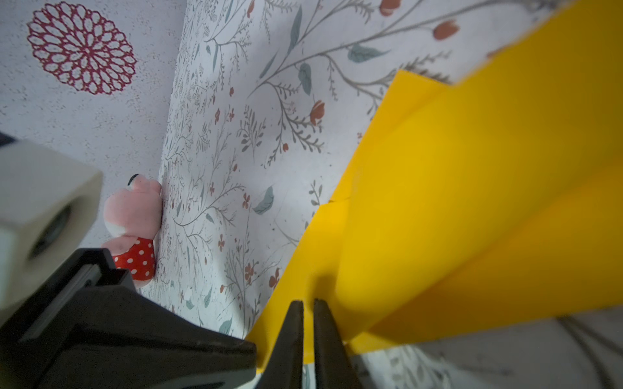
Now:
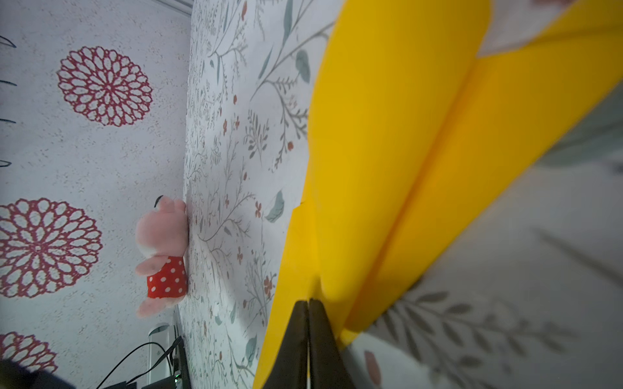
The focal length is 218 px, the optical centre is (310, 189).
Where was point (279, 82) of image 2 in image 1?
[280, 87]
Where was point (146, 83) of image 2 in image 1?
[130, 53]
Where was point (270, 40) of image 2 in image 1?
[275, 45]
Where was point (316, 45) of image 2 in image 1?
[320, 63]
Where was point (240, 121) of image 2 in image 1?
[235, 114]
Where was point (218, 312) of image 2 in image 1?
[191, 297]
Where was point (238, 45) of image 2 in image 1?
[241, 40]
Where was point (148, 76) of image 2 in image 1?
[133, 46]
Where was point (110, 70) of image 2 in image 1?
[91, 32]
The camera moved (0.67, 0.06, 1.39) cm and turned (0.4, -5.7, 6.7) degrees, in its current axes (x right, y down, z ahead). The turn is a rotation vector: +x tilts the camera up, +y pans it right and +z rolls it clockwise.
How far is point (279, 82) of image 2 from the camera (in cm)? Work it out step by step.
Same point in image 1: (280, 87)
Lens distortion: small, but non-square pixels can throw off triangulation
Depth by eye ≈ 13.8 cm
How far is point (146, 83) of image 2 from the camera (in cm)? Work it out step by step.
Same point in image 1: (130, 53)
Lens distortion: small, but non-square pixels can throw off triangulation
Depth by eye ≈ 56.1 cm
